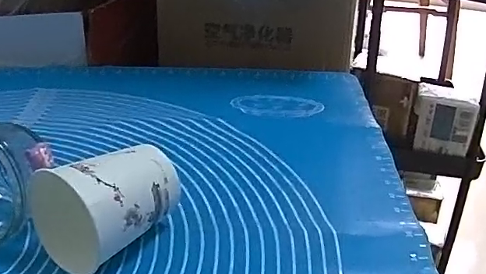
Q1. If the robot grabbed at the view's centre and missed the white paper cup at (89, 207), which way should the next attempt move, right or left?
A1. Left.

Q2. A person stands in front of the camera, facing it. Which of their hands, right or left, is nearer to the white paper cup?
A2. Right.

